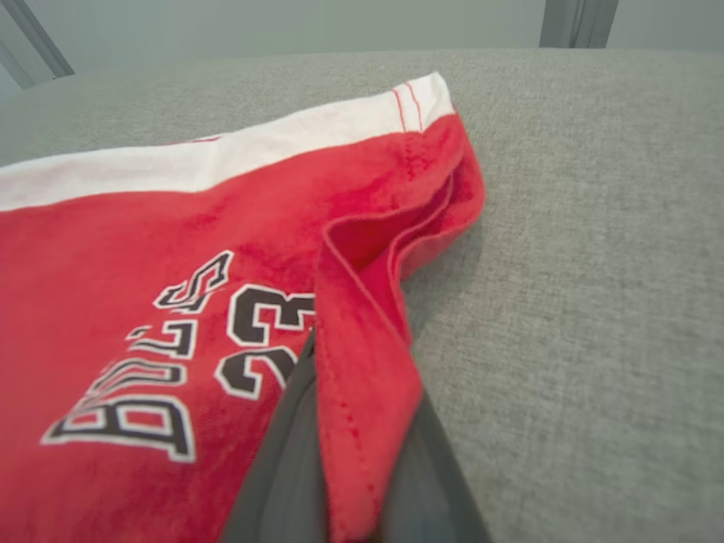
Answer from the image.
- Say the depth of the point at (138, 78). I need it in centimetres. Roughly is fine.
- I'd estimate 30cm.
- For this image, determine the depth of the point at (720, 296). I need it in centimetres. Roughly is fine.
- Estimated at 10cm.
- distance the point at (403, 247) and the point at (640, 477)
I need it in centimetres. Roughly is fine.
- Close to 7cm.
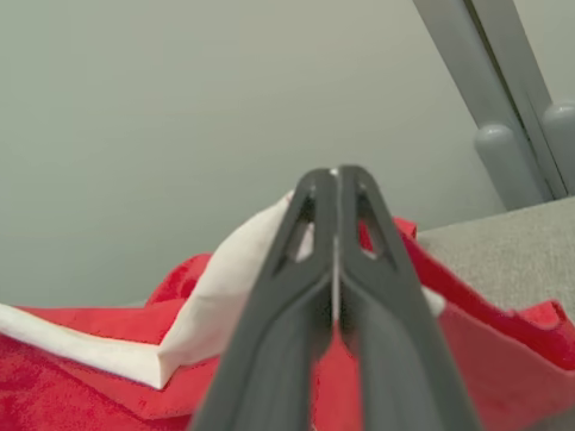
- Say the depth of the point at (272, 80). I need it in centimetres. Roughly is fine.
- I'd estimate 56cm.
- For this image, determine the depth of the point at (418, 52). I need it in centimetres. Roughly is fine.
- Estimated at 50cm.
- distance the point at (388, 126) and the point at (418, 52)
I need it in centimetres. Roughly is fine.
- Close to 8cm.
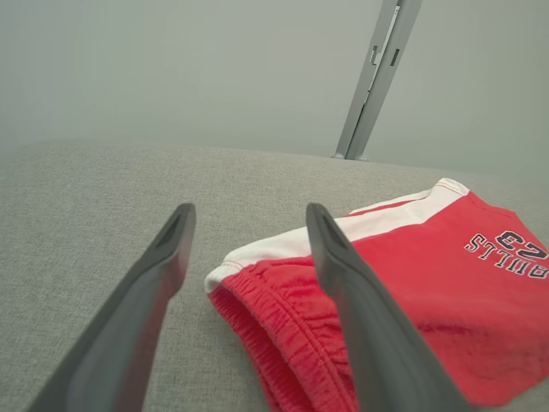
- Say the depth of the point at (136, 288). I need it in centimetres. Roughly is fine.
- I'd estimate 7cm.
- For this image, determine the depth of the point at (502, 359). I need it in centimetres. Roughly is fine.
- Estimated at 16cm.
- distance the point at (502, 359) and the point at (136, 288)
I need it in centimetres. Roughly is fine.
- Close to 19cm.
